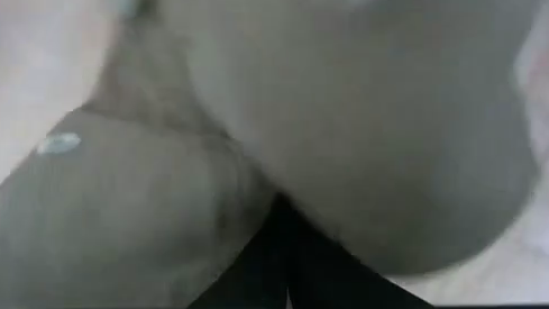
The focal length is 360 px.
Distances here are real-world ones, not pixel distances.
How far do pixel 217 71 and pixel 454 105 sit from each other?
0.095 meters

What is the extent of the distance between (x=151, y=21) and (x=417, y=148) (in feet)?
0.401

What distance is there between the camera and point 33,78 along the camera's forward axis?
18.8 centimetres

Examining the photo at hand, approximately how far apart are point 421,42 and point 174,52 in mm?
99

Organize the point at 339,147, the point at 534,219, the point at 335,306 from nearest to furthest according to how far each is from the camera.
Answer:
1. the point at 335,306
2. the point at 339,147
3. the point at 534,219

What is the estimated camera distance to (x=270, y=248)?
0.081 meters

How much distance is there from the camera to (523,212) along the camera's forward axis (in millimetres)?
178

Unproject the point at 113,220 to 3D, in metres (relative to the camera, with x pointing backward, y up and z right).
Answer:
(-0.139, -0.026, -0.064)

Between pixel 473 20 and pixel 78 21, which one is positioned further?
pixel 78 21

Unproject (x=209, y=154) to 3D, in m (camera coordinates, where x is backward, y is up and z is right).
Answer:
(-0.136, 0.000, -0.025)

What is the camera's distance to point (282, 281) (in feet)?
0.227

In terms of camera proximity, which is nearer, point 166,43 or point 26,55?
point 166,43

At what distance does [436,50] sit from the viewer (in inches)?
5.81

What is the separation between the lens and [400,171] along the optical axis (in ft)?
0.466

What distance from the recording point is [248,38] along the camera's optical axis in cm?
14.1

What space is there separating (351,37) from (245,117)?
0.051m

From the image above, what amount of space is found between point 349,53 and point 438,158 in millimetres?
54

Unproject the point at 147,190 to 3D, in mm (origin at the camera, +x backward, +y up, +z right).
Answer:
(-138, -14, -50)

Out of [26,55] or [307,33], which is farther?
[26,55]

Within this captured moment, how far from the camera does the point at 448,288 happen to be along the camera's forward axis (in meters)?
0.183

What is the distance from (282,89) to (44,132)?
0.462 feet

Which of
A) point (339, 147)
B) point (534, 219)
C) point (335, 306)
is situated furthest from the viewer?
point (534, 219)

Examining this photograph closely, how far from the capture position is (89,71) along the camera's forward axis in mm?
185
